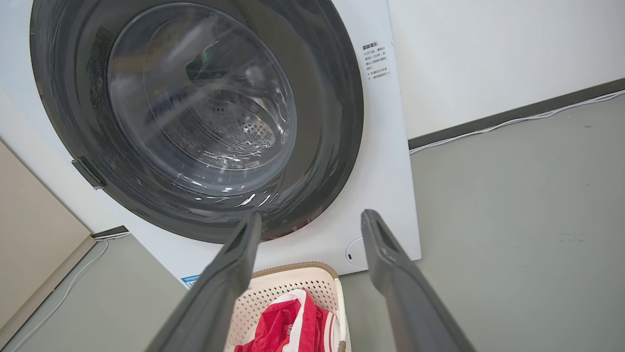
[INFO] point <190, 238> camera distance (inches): 20.9
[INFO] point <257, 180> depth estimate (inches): 17.6
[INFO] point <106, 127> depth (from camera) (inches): 15.8
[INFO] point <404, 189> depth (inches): 16.9
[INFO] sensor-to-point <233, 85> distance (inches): 16.0
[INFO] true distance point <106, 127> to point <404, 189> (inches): 20.6
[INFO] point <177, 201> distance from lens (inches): 18.1
